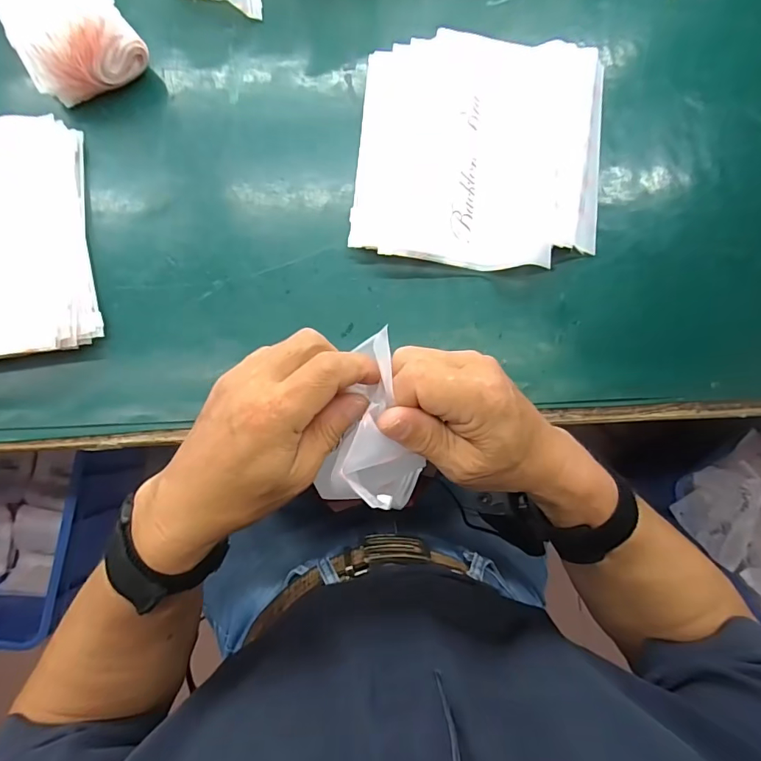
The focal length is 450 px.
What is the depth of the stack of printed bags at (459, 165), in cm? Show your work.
Endpoints: (357, 154), (599, 153)
Real size ≈ 21.0 cm
Apparent size = √((599 − 357)² + (154 − 153)²) = 242 px
Distance from the camera = focal length × real size ÷ apparent size = 450 × 21.0 ÷ 242 = 39.0 cm
